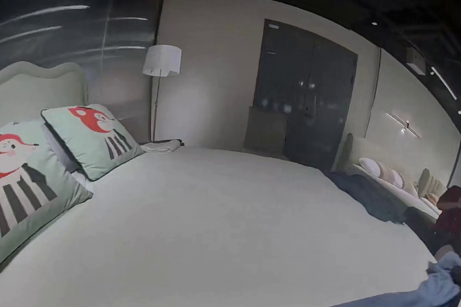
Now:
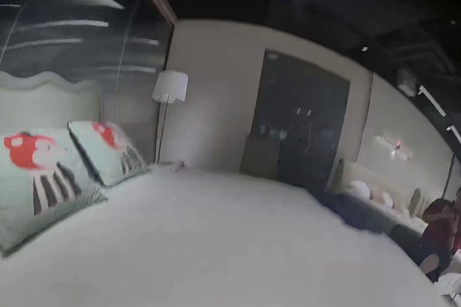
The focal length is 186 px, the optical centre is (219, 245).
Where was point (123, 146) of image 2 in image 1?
[110, 130]
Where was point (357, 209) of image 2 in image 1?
[376, 194]
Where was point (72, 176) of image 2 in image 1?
[43, 178]
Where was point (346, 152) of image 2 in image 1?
[354, 127]
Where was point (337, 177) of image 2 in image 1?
[345, 153]
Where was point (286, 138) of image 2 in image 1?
[291, 111]
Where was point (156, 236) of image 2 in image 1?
[153, 254]
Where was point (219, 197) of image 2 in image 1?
[227, 184]
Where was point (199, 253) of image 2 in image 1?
[212, 280]
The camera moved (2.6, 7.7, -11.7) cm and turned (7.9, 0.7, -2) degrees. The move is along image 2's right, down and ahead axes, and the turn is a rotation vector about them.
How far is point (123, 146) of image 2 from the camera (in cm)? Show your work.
In image 1: (110, 130)
Lens distortion: too large to triangulate
Depth by eye ≈ 79.5 cm
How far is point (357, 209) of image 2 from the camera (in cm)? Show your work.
In image 1: (376, 194)
Lens distortion: too large to triangulate
Depth by eye ≈ 92.4 cm
